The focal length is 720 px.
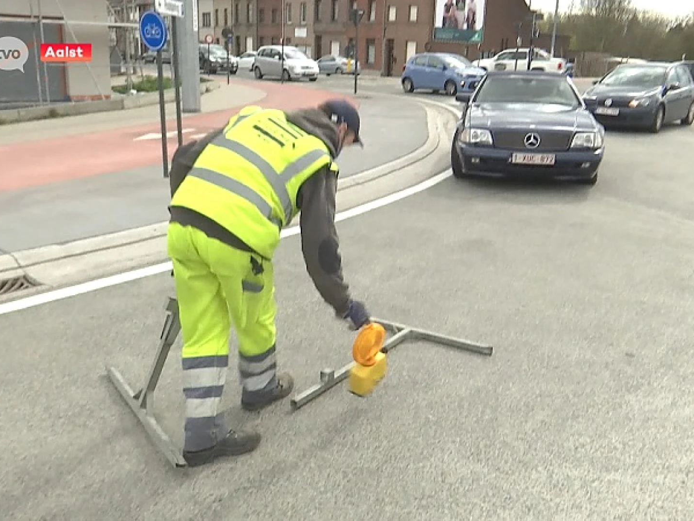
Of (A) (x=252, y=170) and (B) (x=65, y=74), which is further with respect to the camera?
(B) (x=65, y=74)

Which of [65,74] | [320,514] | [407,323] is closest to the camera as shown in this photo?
[320,514]

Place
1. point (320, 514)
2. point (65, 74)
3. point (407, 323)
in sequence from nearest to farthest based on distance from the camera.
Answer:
point (320, 514) → point (407, 323) → point (65, 74)

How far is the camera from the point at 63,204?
766 cm

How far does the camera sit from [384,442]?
3.38m

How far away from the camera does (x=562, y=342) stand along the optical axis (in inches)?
178

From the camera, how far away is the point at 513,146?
8.84 meters

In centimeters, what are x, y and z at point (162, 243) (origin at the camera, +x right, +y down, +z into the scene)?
(-165, -15, 657)

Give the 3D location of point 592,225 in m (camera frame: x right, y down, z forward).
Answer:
(2.60, -0.37, 7.50)

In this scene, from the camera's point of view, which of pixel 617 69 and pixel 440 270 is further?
pixel 617 69

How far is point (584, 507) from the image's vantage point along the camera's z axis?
9.43ft

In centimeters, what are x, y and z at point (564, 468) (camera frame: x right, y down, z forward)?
(97, 92, 315)

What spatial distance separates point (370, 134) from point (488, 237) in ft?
24.4

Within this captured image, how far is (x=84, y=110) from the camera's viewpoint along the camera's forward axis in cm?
1571

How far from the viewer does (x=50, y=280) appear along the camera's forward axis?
5589 mm

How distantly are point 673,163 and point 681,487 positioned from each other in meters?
9.82

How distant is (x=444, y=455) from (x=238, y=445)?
932mm

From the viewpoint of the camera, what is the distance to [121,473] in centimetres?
316

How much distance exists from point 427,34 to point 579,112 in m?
45.4

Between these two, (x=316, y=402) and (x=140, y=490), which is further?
(x=316, y=402)

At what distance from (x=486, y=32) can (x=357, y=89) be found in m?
30.3

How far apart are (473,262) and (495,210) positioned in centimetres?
207

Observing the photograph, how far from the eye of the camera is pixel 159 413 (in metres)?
3.66
